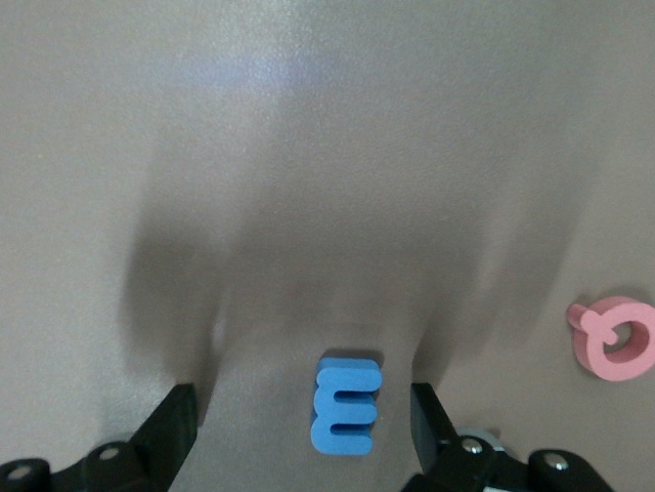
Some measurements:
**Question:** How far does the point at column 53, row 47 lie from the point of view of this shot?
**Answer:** I'd estimate 118 millimetres.

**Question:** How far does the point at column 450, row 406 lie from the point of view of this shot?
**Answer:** I'd estimate 159 millimetres.

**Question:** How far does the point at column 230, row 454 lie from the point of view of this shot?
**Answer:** I'd estimate 155 millimetres.

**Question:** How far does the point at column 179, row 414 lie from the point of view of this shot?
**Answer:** I'd estimate 134 millimetres.

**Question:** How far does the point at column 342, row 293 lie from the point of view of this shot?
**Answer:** I'd estimate 144 millimetres.

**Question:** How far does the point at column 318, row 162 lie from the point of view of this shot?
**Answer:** I'd estimate 132 millimetres.

